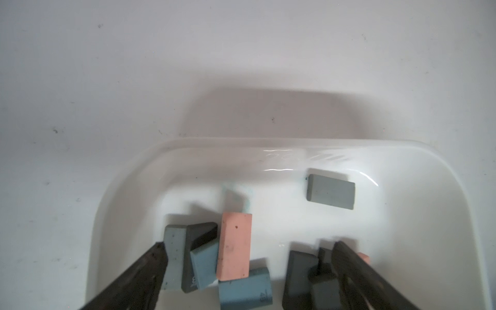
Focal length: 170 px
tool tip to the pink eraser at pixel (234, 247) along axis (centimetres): 2.8
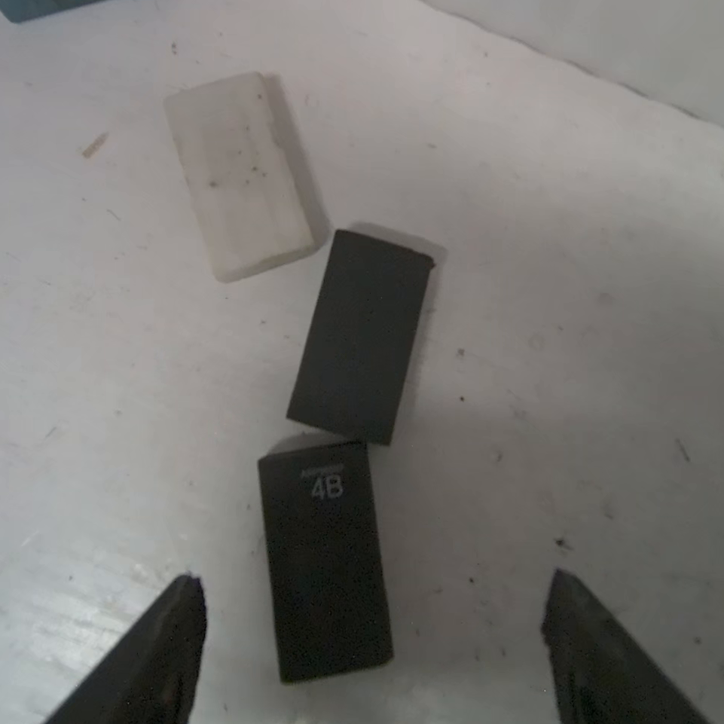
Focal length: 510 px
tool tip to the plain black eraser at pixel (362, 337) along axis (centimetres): 4.3
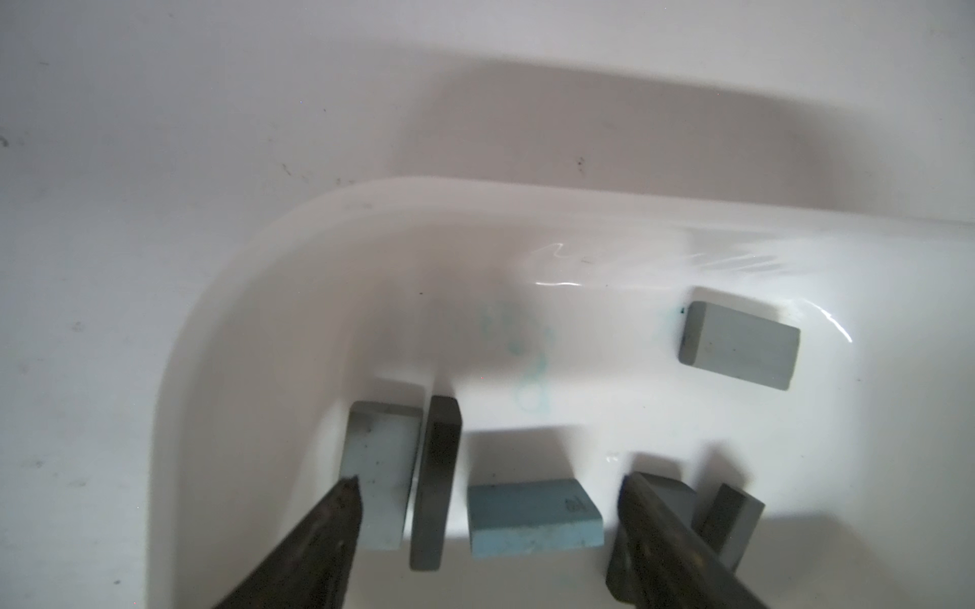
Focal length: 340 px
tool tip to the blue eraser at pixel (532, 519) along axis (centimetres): 0.9
